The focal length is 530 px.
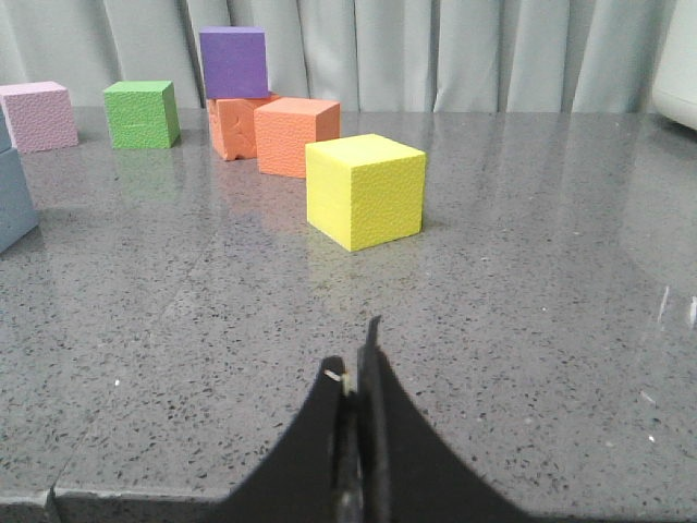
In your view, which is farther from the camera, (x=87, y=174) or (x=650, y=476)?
(x=87, y=174)

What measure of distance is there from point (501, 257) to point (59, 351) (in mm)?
260

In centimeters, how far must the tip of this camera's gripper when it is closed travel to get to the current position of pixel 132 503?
12.3

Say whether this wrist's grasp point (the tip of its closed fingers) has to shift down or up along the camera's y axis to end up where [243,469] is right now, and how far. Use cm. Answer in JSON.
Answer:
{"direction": "down", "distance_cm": 5.0}

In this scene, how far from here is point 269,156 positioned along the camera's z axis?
1.623ft

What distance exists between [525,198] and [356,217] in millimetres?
173

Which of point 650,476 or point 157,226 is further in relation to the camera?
point 157,226

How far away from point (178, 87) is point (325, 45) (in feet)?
0.69

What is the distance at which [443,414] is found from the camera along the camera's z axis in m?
0.22

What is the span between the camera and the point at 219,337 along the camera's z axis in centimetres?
27.3

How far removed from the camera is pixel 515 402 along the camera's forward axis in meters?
0.23

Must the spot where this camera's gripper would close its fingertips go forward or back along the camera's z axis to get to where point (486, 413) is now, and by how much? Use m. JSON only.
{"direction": "forward", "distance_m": 0.108}

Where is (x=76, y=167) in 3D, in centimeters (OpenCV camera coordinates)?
(-25.9, -7.9, 52.1)

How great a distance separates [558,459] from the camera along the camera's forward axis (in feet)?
0.67

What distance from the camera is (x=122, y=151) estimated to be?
0.57 metres

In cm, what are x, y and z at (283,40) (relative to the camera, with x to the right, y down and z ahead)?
(-8.1, -27.6, 71.4)

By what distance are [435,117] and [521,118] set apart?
0.11 meters

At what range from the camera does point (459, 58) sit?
71.0cm

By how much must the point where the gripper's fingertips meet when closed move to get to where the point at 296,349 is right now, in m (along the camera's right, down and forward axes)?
(-0.027, 0.017, 0.147)

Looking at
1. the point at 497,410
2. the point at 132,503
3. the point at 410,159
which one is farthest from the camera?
the point at 410,159

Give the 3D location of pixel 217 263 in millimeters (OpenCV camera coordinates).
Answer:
(-82, 9, 344)

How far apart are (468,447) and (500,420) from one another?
0.070 ft

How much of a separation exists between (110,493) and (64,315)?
0.13 m

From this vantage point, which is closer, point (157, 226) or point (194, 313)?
point (194, 313)

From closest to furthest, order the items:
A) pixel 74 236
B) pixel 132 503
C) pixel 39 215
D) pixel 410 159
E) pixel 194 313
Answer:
1. pixel 132 503
2. pixel 194 313
3. pixel 410 159
4. pixel 74 236
5. pixel 39 215

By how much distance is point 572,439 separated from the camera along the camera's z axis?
212mm

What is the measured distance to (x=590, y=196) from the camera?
1.471 feet
